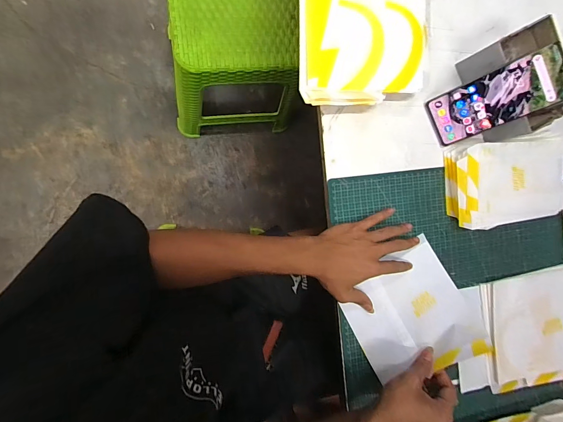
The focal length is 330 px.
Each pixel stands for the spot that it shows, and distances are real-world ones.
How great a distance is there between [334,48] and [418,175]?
0.759ft

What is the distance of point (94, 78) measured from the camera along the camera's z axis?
3.314ft

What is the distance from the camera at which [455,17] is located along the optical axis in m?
0.531

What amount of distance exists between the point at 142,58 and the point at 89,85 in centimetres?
18.1

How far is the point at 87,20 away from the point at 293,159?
75.6 cm

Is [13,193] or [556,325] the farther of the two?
[13,193]

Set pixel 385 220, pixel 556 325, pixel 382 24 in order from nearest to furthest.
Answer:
pixel 382 24 → pixel 385 220 → pixel 556 325

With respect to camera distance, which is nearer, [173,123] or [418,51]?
[418,51]

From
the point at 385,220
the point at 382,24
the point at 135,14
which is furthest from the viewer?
the point at 135,14

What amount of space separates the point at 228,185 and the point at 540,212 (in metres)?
0.837

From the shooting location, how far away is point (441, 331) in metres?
0.499

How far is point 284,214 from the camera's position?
44.77 inches

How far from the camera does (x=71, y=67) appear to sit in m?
0.998

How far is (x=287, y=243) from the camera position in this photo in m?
0.445

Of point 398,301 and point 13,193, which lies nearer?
point 398,301

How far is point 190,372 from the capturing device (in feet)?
1.000

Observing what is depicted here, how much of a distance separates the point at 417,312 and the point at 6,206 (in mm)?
1217

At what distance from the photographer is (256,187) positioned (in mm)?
1137

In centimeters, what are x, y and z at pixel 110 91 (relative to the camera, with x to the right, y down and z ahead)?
(-52.7, -37.0, 102.3)

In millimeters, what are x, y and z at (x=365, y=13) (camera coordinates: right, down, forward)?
(111, -263, 443)

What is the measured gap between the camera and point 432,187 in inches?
20.74

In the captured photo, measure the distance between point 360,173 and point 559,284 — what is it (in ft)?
1.377

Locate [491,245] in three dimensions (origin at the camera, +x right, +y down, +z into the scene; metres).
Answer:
(0.347, 0.057, 0.549)
